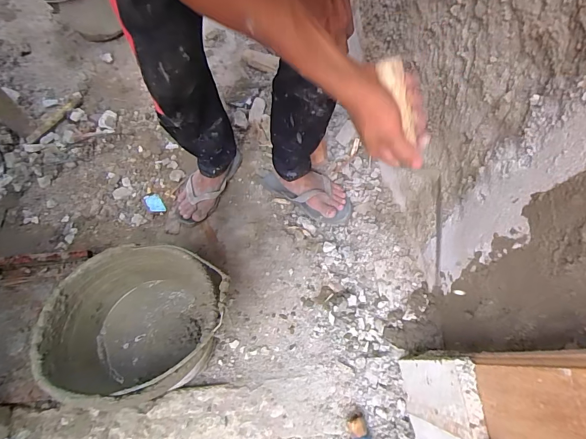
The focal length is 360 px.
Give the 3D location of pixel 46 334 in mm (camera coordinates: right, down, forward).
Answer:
(-429, 201, 633)

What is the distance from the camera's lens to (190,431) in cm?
68.8

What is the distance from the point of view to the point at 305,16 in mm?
368

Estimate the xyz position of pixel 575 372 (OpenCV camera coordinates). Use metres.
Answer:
(0.214, 0.116, 0.275)

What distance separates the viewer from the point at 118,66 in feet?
3.737

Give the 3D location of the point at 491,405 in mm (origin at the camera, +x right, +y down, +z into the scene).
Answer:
(221, 207, 405)

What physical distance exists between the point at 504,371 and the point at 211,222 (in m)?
0.727

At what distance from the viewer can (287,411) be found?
2.268ft

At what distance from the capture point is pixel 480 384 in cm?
42.3

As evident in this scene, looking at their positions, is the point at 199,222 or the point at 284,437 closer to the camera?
the point at 284,437

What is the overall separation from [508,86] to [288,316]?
22.31 inches

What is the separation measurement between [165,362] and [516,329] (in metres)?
0.593

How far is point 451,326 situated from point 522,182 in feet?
1.070

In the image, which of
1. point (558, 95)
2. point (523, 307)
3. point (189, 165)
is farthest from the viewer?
point (189, 165)

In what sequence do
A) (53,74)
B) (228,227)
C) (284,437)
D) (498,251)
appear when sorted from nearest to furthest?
(498,251), (284,437), (228,227), (53,74)

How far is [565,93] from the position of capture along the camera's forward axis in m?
0.355

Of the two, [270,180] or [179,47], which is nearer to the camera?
[179,47]

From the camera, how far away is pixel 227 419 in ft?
2.281

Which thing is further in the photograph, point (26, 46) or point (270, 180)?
point (26, 46)

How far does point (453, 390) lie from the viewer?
1.499 ft

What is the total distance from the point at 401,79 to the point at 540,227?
224 mm

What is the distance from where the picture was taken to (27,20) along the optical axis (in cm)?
118.2

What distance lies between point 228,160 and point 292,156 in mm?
184
